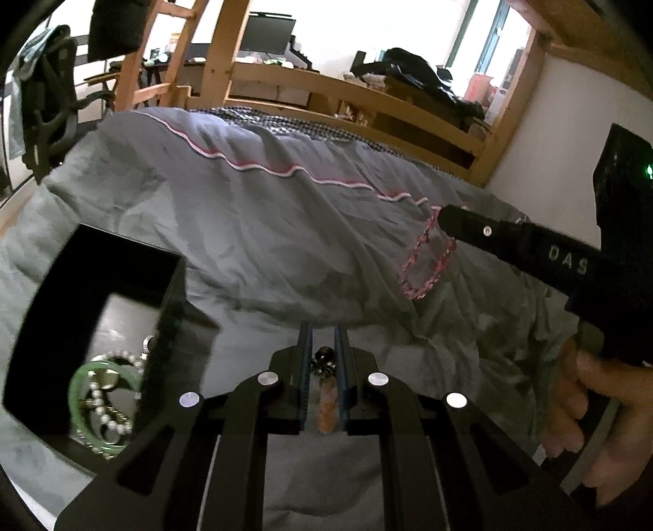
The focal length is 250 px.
<question>Tell me the distance from the camera to the spot at pixel (400, 329). Measure in m. Digits only.</question>
<answer>0.272</answer>
<question>Guess how far the spot at pixel (325, 229) is from the lens. Measure in m. Digits only.</question>
<answer>0.315</answer>
<question>Would the spot at pixel (147, 387) be more than 0.2 m from the camera in this shot?</question>
<answer>no</answer>
<question>In three-dimensional space, how far apart are the spot at pixel (325, 229) and the spot at pixel (147, 387) (m)? Digits only.</question>
<answer>0.260</answer>
<question>Tell me if the spot at pixel (379, 382) is beyond 0.05 m from the camera.</question>
<answer>yes</answer>
<question>the depth at the spot at pixel (443, 391) (m)? Digits only.</question>
<answer>0.212</answer>
<question>How far is the spot at pixel (400, 329) from the spot at pixel (379, 382) (m)? Digits only.</question>
<answer>0.211</answer>
